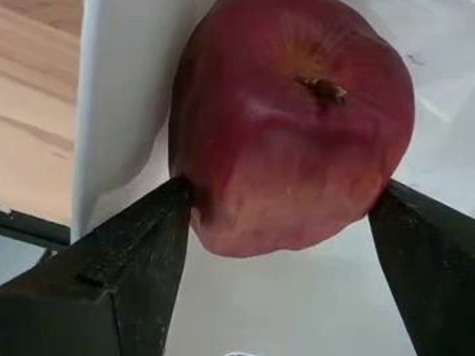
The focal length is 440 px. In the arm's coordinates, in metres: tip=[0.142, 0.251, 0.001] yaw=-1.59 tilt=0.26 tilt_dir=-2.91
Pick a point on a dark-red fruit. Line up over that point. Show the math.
Dark-red fruit: pixel (292, 111)
Spot straight below the gripper: (291, 204)
Gap right in the picture ≈ -0.003 m
Gap up in the picture ≈ 0.032 m
Picture right, in the arm's axes = (cos(yaw), sin(yaw)) = (cos(-1.59), sin(-1.59)) = (-0.019, -1.000)
Picture up, in the arm's axes = (-sin(yaw), cos(yaw)) = (1.000, -0.019)
Move = gap right · picture right + gap up · picture up = -0.003 · (-0.019, -1.000) + 0.032 · (1.000, -0.019) = (0.032, 0.002) m
New position = tip + move = (0.142, 0.251) + (0.032, 0.002) = (0.174, 0.253) m
Length of the move = √(0.032² + 0.002²) = 0.032 m
Lined up before moving (within 0.02 m)? 0.032 ≥ 0.02, so no
